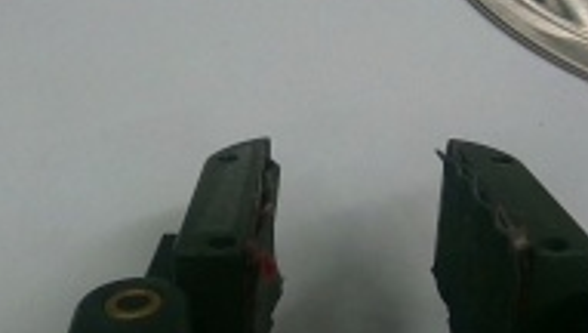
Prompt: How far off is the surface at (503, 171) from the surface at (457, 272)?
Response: 1.5 cm

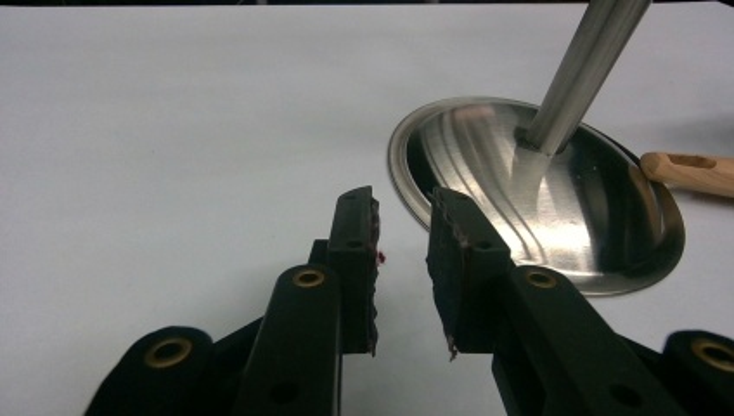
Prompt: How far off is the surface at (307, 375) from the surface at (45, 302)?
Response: 12.2 cm

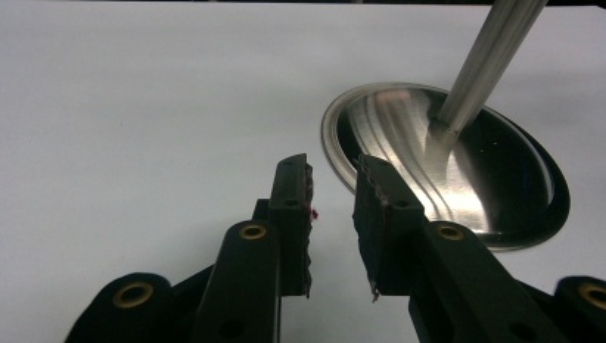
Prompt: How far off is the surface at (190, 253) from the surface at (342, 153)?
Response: 9.4 cm

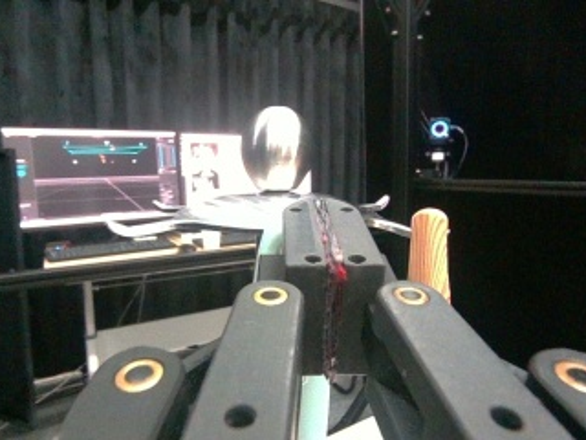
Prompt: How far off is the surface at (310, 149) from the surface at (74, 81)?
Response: 194.8 cm

